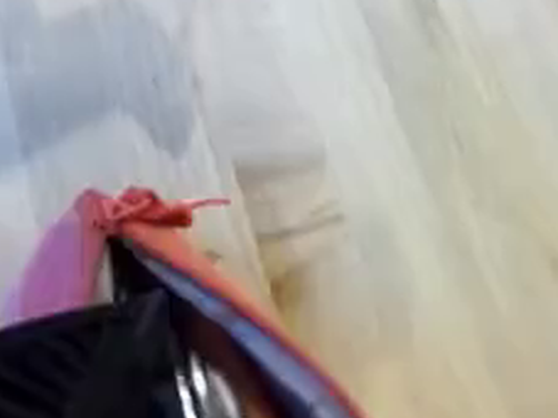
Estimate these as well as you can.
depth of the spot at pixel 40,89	42.9 cm.
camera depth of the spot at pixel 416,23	49.2 cm.
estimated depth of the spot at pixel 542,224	45.5 cm.
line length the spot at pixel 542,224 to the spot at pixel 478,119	6.6 cm.
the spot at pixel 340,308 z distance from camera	41.4 cm.
